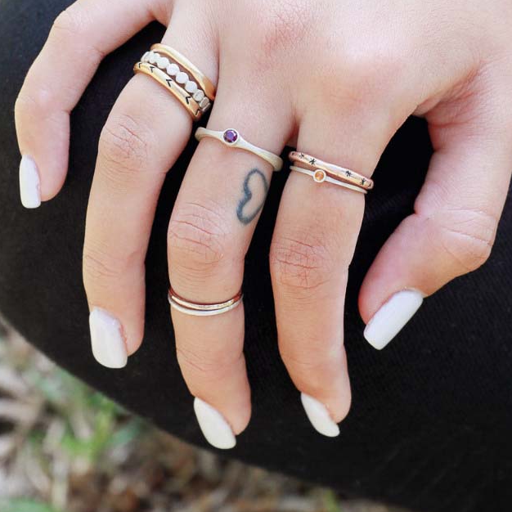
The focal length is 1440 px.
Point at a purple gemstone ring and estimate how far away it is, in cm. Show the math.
Position in the image: (239, 144)
Edge pixels: (198, 127), (283, 163)
Size in pixels = √((283 - 198)² + (163 - 127)²) = 92 px
Physical size ≈ 2.0 cm
Distance = focal length × physical size / size in pixels = 1440 × 2.0 / 92 = 31.3 cm
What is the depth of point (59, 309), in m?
0.360
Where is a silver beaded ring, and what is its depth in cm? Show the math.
Position in the image: (177, 77)
Edge pixels: (148, 51), (210, 104)
Size in pixels = √((210 - 148)² + (104 - 51)²) = 82 px
Physical size ≈ 1.8 cm
Distance = focal length × physical size / size in pixels = 1440 × 1.8 / 82 = 31.6 cm
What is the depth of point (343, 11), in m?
0.310
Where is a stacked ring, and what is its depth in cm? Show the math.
Position in the image: (330, 172)
Edge pixels: (289, 156), (371, 187)
Size in pixels = √((371 - 289)² + (187 - 156)²) = 88 px
Physical size ≈ 1.9 cm
Distance = focal length × physical size / size in pixels = 1440 × 1.9 / 88 = 31.1 cm
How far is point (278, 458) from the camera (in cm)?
37.5
